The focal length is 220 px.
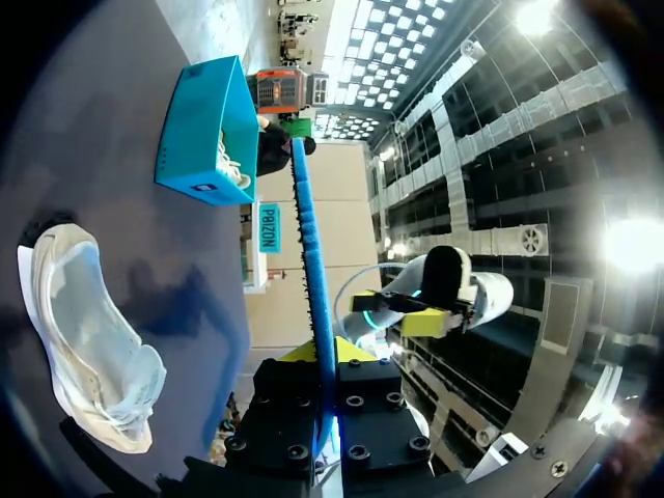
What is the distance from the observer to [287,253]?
228.5 centimetres

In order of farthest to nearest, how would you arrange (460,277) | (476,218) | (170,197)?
(476,218) > (170,197) > (460,277)

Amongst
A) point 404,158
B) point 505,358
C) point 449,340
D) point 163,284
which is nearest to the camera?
point 163,284

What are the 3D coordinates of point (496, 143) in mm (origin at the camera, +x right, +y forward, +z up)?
(3616, 3285, 2406)

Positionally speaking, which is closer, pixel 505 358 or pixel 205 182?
pixel 205 182

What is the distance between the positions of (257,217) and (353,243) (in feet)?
3.656

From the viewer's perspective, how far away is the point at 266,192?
2343mm

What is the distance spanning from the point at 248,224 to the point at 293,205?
769 mm

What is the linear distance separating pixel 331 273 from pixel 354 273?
0.816 feet

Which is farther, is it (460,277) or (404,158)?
(404,158)

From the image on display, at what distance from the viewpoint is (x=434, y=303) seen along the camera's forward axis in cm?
26.9

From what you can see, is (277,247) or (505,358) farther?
(505,358)

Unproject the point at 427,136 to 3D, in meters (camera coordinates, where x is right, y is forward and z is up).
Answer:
(2.953, 5.464, 3.560)

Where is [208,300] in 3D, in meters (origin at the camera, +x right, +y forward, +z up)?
(-0.358, 0.563, -0.135)

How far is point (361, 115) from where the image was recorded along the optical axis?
6.610 metres

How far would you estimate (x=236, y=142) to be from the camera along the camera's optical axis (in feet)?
2.137

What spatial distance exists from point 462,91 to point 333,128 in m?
4.663

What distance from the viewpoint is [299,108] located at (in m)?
2.999

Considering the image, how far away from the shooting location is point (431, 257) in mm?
289

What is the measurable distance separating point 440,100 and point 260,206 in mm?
6105

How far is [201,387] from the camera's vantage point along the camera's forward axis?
0.415 metres

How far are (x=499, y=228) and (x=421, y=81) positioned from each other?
16.984 ft

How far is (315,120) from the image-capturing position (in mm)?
6644
